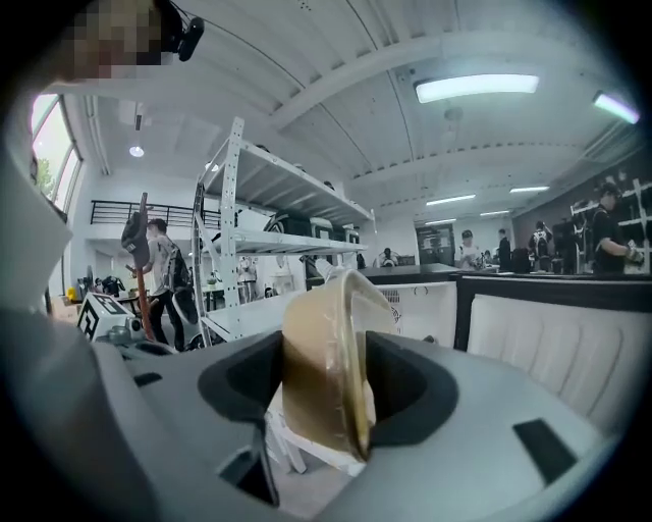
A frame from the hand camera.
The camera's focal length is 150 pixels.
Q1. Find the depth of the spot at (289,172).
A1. 2.7 feet

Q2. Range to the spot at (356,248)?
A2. 4.7 feet

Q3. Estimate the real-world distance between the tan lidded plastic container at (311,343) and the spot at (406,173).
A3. 10.2 feet

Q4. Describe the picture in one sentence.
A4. A gripper with dark pads holds a beige plastic container in a large white room with metal shelving, bright ceiling lights and several people in the background.

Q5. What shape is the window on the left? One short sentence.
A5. It looks like a tall four-sided panel, slanted and curved by the lens.

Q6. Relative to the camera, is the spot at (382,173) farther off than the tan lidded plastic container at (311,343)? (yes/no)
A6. yes

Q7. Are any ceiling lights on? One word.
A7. Yes

